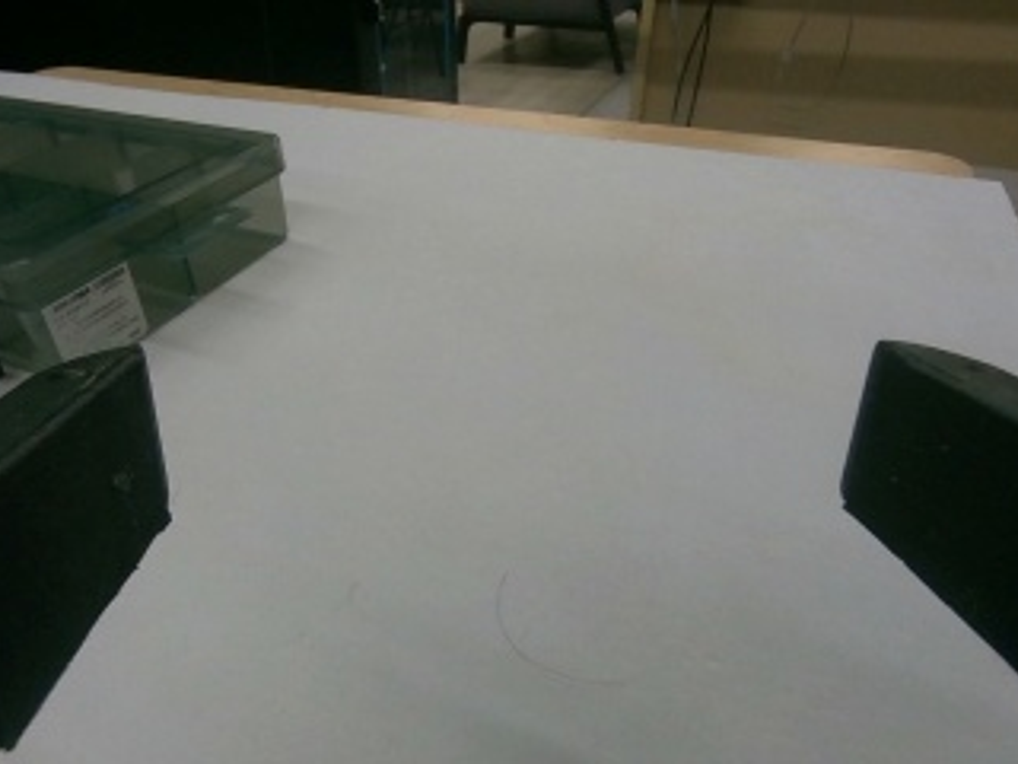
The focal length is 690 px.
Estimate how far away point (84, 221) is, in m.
0.229
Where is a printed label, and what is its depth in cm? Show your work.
Pixel: (97, 316)
Edges: (51, 335), (139, 298)
Size in pixels = √((139 − 51)² + (335 − 298)²) = 95 px
Real size ≈ 3.3 cm
Depth = focal length × real size / size in pixels = 690 × 3.3 / 95 = 24.0 cm
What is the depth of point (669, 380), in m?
0.227
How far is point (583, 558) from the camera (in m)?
0.170
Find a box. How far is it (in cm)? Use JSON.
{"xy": [17, 224], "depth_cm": 24.3}
